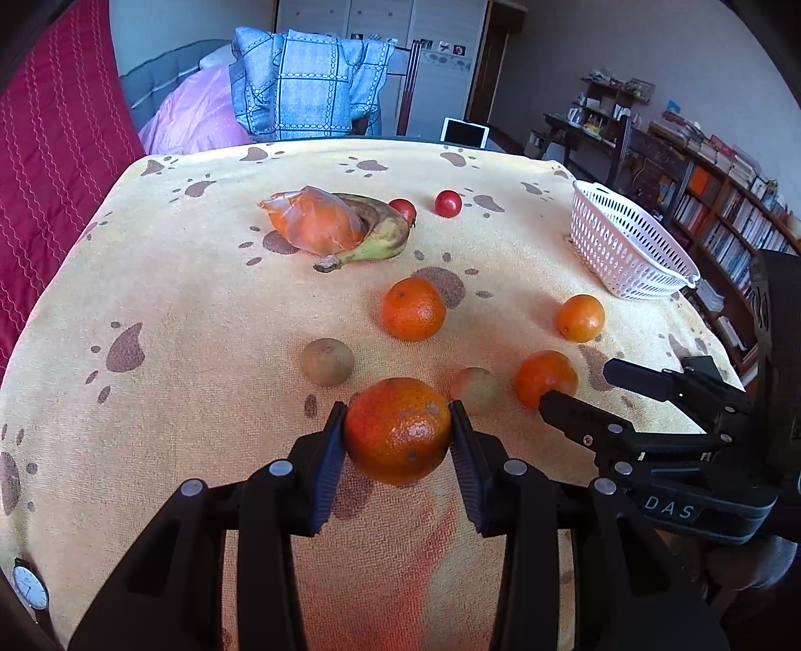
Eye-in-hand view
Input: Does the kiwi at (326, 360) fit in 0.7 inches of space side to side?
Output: no
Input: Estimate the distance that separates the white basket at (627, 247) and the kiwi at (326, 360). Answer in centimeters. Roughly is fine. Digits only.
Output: 27
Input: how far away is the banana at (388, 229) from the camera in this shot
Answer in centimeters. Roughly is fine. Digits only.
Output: 22
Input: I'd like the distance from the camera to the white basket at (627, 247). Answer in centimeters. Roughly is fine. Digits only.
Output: 22
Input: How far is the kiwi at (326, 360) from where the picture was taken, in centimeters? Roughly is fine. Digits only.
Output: 16
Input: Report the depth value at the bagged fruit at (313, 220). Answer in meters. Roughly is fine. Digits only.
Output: 0.20
